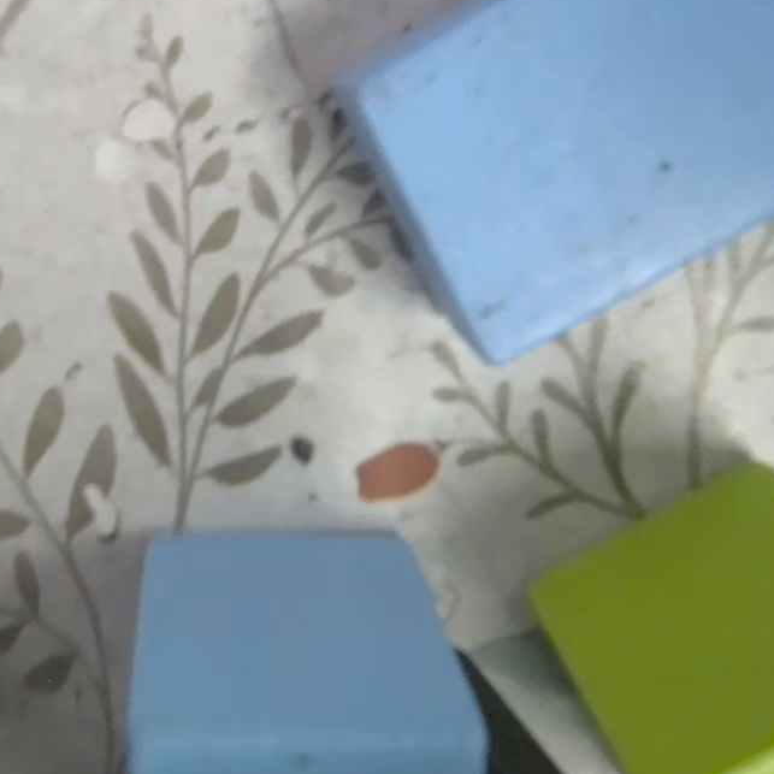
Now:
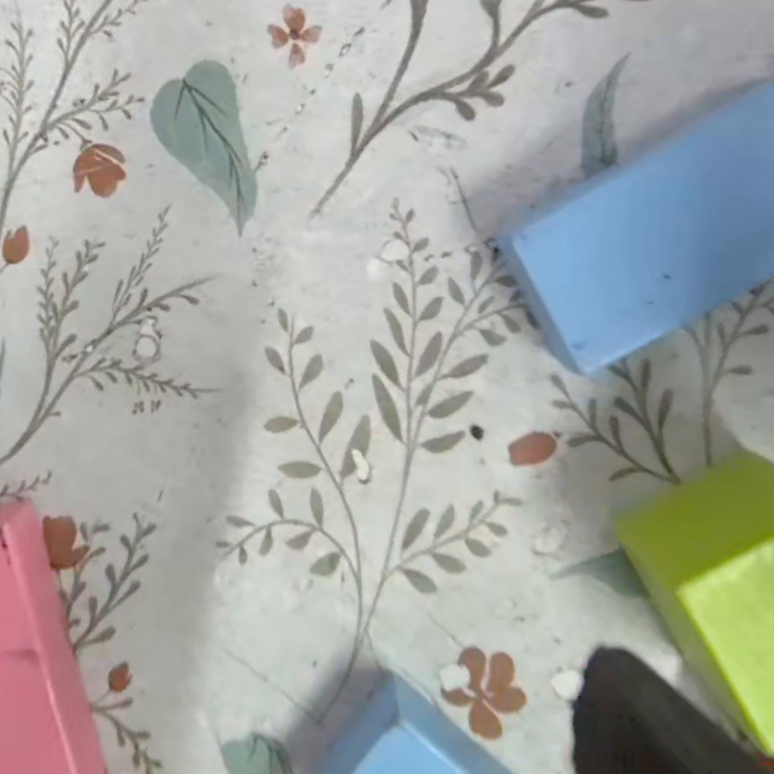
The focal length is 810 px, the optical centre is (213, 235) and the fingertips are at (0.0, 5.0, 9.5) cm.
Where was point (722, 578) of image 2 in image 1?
out of view
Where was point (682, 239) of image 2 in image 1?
[698, 100]
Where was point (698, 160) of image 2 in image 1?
out of view
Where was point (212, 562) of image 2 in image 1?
out of view
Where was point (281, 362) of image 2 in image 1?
out of view
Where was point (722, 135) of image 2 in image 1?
out of view
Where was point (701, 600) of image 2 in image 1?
out of view
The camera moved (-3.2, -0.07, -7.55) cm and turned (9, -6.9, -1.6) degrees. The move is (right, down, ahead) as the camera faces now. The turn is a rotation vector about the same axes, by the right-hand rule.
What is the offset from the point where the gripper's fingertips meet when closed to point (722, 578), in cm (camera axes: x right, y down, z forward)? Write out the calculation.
Same point in image 1: out of view, so can't triangulate
Depth by eye ≈ 13.1 cm
Right of the camera ≈ 8.3 cm
Down from the camera ≈ 5.2 cm
From the fingertips = (right, down, depth) − fingertips = (8.3, 5.2, 13.1) − (0.0, 5.0, 9.5) = (8.3, 0.2, 3.6) cm
If I closed now, would that point be between the fingertips? no
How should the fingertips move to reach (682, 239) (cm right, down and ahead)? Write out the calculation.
Same point in image 1: (698, 100)
Lens distortion: small
Without the rotation = (698, 100) rotated by (-9, 6.9, 1.6) degrees = (836, 239)
Disparity in x = 836 − 682 = 154 px
Pixels from centre = 836 − 213 = 623 px
Depth = (focal length × move right − pixels from centre × move ahead) / disparity = (810 × (-3.2) − 623 × (-7.55)) / 154 = (-2592 − (-4703.65)) / 154 = 2111.65 / 154 = 13.7 cm
Right of the camera = (x − centre x) × depth / focal length = (682 − 213) × 13.7 / 810 = 7.9 cm
Down from the camera = (y − centre y) × depth / focal length = (239 − 235) × 13.7 / 810 = 0.1 cm
From the fingertips = (right, down, depth) − fingertips = (7.9, 0.1, 13.7) − (0.0, 5.0, 9.5) = (7.9, -4.9, 4.2) cm
If I closed now, would that point be between the fingertips? no
